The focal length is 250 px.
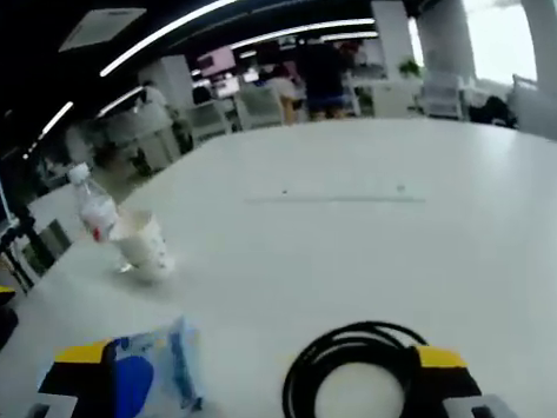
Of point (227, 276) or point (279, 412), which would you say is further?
point (227, 276)

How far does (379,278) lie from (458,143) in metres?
0.544

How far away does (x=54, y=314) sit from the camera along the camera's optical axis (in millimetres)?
256

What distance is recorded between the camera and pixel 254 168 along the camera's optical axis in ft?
1.888

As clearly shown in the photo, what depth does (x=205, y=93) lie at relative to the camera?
109.34 inches

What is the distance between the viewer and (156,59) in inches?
161.43

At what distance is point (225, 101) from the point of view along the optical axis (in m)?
2.993

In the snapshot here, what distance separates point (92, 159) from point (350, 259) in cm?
559.4

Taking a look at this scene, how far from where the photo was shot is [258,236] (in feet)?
1.115

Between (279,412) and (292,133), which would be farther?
(292,133)

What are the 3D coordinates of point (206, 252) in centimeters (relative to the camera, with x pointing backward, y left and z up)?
(-32.9, 9.8, -5.9)

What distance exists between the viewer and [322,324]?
201mm

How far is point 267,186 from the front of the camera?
1.561 feet

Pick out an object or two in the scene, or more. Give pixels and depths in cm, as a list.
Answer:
- bottle (94, 207): 27.5 cm
- coil (356, 404): 13.1 cm
- cup (146, 245): 26.5 cm

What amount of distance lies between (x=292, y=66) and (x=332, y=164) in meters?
2.531

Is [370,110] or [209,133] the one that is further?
[209,133]

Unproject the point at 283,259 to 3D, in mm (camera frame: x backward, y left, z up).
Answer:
(-288, -6, -59)

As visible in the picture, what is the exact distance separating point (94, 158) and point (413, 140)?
5546 mm
